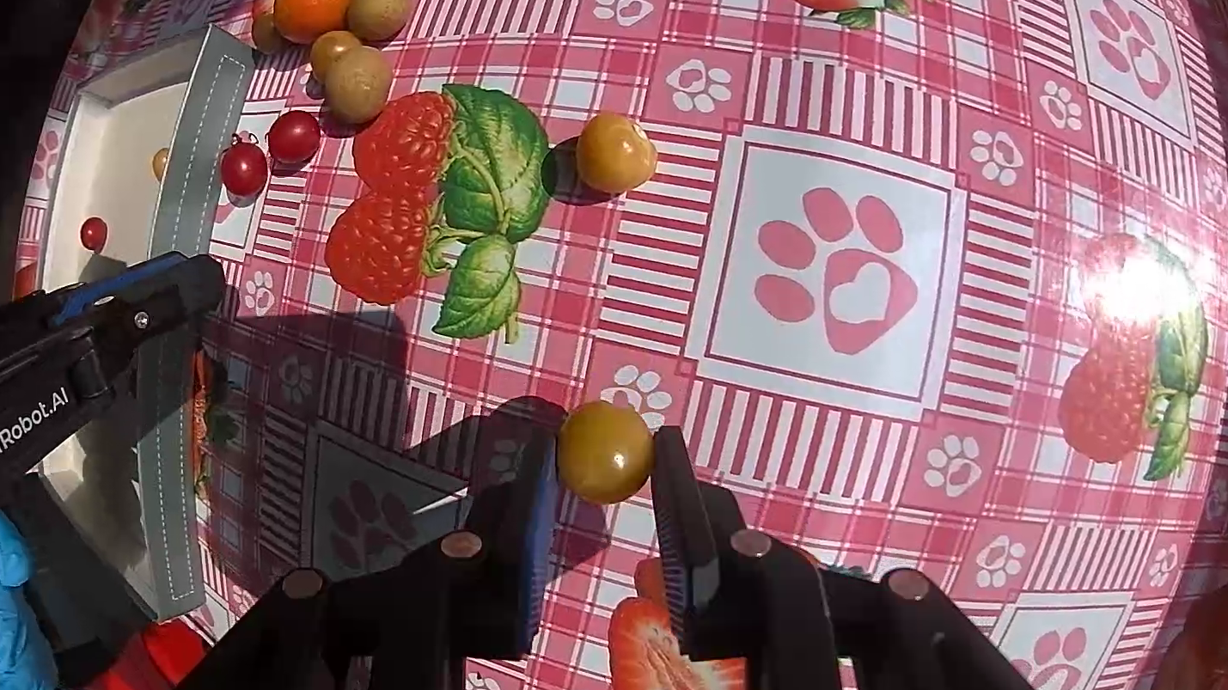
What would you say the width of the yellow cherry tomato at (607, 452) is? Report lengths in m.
0.021 m.
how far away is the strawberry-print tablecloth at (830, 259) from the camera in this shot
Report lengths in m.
0.129 m.
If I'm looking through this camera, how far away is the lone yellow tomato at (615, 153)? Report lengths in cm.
13.3 cm.
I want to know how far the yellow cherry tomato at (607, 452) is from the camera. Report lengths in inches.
4.3 in.
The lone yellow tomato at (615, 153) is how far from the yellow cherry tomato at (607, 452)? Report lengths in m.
0.074 m.
